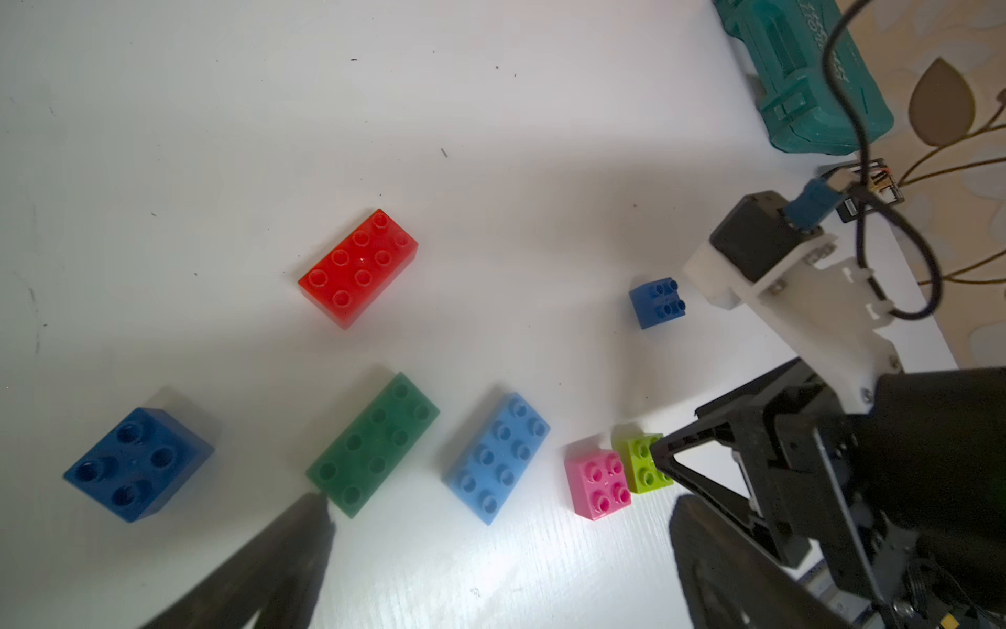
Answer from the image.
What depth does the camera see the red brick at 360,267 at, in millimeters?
202 mm
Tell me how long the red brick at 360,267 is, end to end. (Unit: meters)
0.065 m
